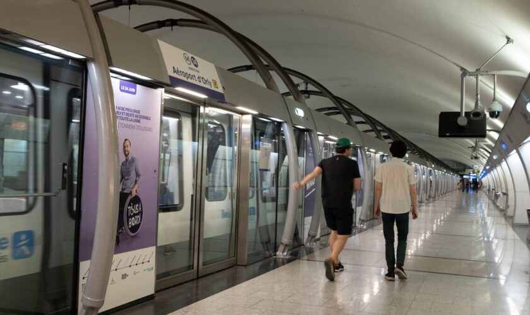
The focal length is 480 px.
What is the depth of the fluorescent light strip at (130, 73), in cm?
452.9
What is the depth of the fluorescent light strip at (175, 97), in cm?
579.3
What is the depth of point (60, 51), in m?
3.80
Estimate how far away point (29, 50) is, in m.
3.78
